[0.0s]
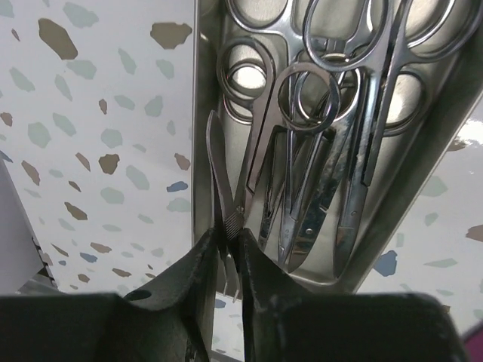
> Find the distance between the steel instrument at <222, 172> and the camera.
Approx. 13.0 cm
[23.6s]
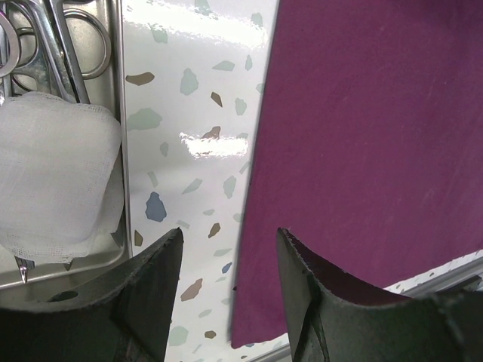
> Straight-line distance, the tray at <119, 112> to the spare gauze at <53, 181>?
Approx. 4.7 cm
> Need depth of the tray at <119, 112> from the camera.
Approx. 15.2 cm
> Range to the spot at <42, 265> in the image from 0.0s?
Approx. 31.3 cm
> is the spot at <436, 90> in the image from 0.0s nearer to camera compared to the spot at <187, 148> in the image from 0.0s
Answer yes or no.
Yes
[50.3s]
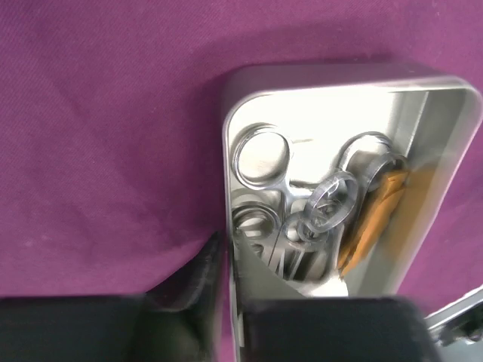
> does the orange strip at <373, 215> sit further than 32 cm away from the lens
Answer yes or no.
No
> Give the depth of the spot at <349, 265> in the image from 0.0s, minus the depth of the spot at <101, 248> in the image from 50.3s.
3.4 cm
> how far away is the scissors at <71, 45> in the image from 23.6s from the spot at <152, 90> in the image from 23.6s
Approx. 4.2 cm
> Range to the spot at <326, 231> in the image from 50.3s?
Approx. 15.0 cm
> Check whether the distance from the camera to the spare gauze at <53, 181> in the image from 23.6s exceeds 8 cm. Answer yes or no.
Yes
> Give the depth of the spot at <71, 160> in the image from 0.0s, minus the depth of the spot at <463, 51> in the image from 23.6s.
-8.8 cm
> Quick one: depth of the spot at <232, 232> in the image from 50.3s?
Approx. 13.1 cm
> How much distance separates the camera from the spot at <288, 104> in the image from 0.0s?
Approx. 12.3 cm
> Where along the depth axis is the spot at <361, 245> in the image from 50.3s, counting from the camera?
Approx. 14.8 cm
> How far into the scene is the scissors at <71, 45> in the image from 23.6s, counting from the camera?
Approx. 12.4 cm
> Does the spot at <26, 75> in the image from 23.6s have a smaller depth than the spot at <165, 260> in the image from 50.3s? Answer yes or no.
Yes
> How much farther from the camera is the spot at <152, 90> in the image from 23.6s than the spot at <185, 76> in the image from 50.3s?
5.2 cm
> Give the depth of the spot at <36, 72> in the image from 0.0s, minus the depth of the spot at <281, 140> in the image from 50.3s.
3.4 cm
